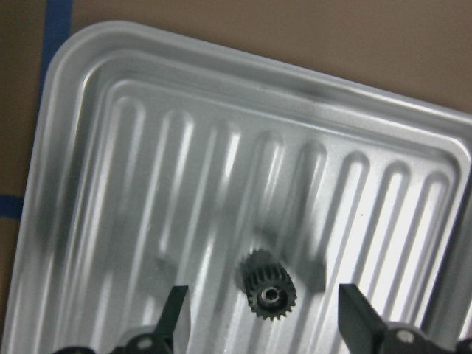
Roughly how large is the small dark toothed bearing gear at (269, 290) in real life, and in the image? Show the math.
Real span ~ 2.8 cm
Edges: (251, 254), (281, 315)
Span in pixels = sqrt((281 - 251)**2 + (315 - 254)**2) = 68 px
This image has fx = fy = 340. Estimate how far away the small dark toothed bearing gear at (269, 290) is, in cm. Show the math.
Distance = focal length * real span / span in pixels = 340 * 2.8 / 68 = 14.0 cm
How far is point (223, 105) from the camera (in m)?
0.14
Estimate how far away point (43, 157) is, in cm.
13.1
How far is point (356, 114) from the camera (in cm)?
14.8
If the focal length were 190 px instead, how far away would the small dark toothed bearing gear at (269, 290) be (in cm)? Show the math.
Distance = focal length * real span / span in pixels = 190 * 2.8 / 68 = 7.8 cm
